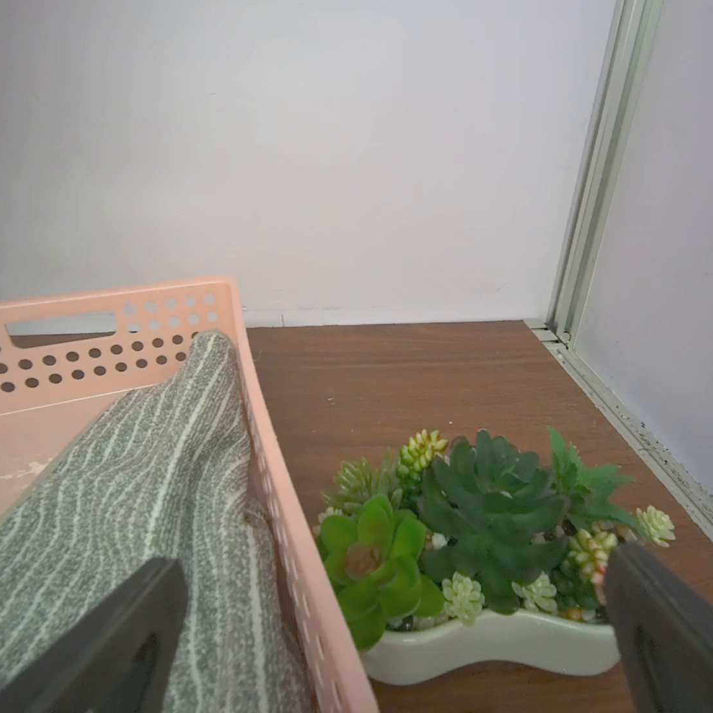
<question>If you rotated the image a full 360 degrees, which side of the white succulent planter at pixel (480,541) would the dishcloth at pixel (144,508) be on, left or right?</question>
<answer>left</answer>
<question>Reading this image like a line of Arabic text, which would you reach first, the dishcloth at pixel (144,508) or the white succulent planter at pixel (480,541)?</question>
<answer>the white succulent planter</answer>
